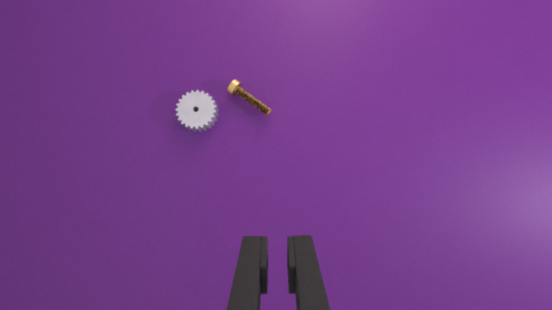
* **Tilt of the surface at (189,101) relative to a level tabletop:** 0°
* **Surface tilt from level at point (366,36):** 0°
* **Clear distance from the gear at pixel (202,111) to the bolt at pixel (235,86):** 2.0 cm
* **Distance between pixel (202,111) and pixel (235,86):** 5.0 cm
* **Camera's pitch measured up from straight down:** 9°
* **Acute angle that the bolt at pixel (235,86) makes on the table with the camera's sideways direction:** 37°
